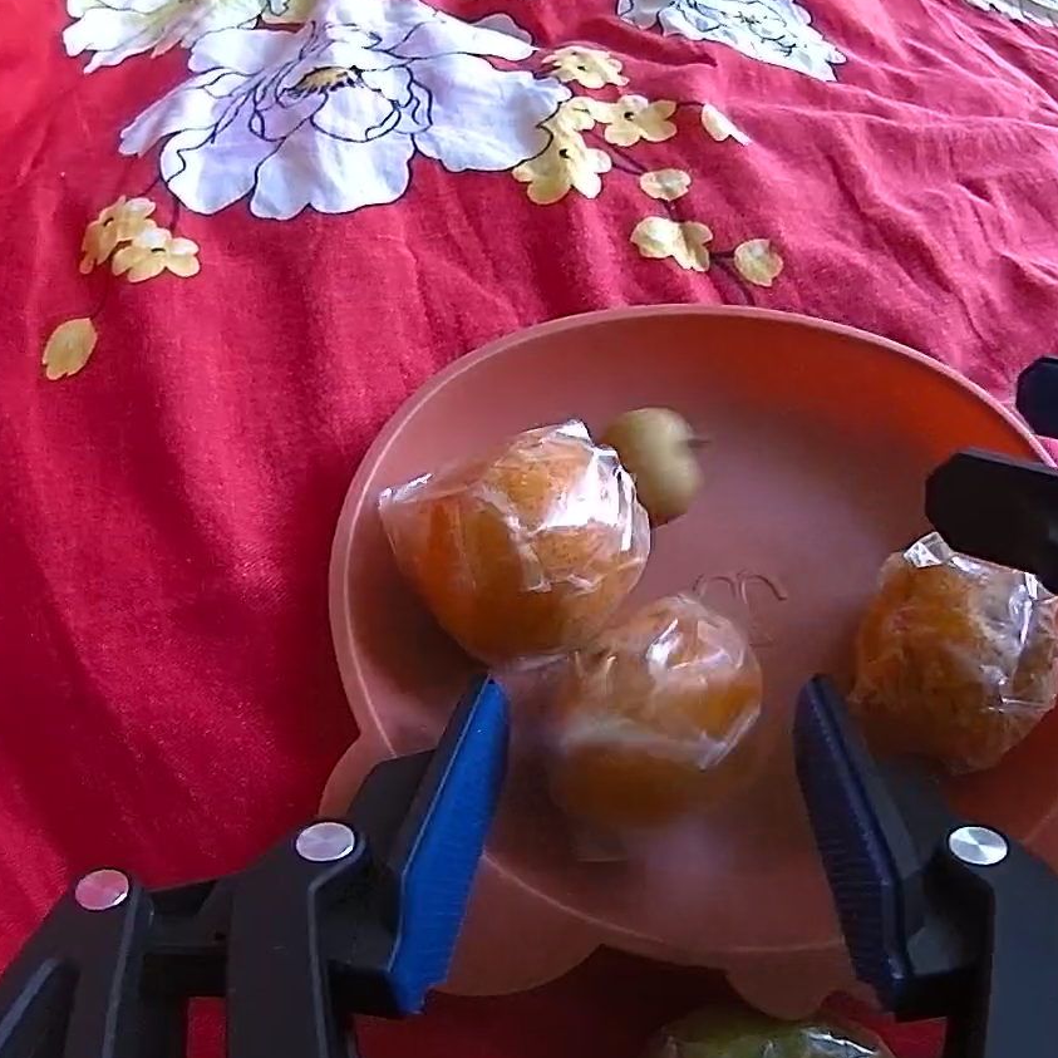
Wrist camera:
(1) Going by the photo, to move the pink bowl located at [825, 421] to where the orange located at [658, 709] is, would you go right or left?
Solution: left
(2) Is the orange located at [658, 709] more than 7 cm wide from edge to edge? (Y/N)
Solution: N
(3) Toward the orange located at [658, 709]: does the pink bowl located at [825, 421] go closer to the camera or farther from the camera?
Solution: closer
